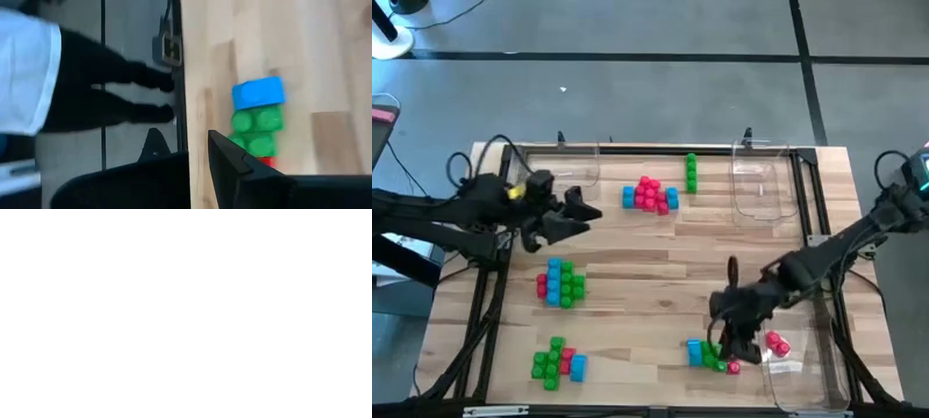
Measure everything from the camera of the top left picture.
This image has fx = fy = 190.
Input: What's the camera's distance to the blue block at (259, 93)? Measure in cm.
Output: Around 22.6 cm.
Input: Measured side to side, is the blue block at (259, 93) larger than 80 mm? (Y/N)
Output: N.
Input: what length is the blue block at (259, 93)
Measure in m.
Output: About 0.062 m.
